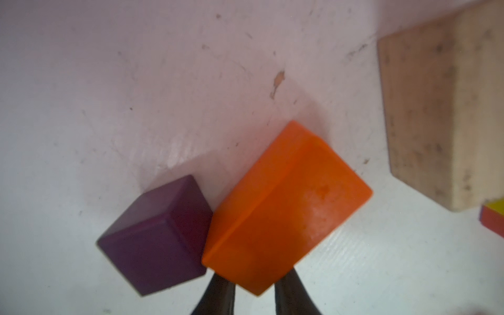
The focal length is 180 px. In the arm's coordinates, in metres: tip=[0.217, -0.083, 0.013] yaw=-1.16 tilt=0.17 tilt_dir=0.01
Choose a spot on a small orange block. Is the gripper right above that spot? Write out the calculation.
Small orange block: pixel (286, 217)
Going straight down, the gripper lands at: (252, 254)
Gap right in the picture ≈ 0.010 m
Gap up in the picture ≈ 0.039 m
Picture right, in the arm's axes = (cos(yaw), sin(yaw)) = (cos(-1.16), sin(-1.16)) = (0.399, -0.917)
Picture up, in the arm's axes = (-sin(yaw), cos(yaw)) = (0.917, 0.399)
Move = gap right * picture right + gap up * picture up = 0.010 * (0.399, -0.917) + 0.039 * (0.917, 0.399) = (0.040, 0.006) m
Target = tip + move = (0.217, -0.083) + (0.040, 0.006) = (0.257, -0.077) m
Distance to move = sqrt(0.040^2 + 0.006^2) = 0.040 m
Lined up (within 0.02 m)? 0.040 >= 0.02, so no
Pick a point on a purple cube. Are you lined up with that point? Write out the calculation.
Purple cube: pixel (153, 242)
Going straight down, the gripper lands at: (252, 254)
Gap right in the picture ≈ -0.036 m
Gap up in the picture ≈ 0.032 m
Picture right, in the arm's axes = (cos(yaw), sin(yaw)) = (cos(-1.16), sin(-1.16)) = (0.399, -0.917)
Picture up, in the arm's axes = (-sin(yaw), cos(yaw)) = (0.917, 0.399)
Move = gap right * picture right + gap up * picture up = -0.036 * (0.399, -0.917) + 0.032 * (0.917, 0.399) = (0.015, 0.046) m
Target = tip + move = (0.217, -0.083) + (0.015, 0.046) = (0.232, -0.037) m
Distance to move = sqrt(0.015^2 + 0.046^2) = 0.048 m
Lined up (within 0.02 m)? 0.048 >= 0.02, so no
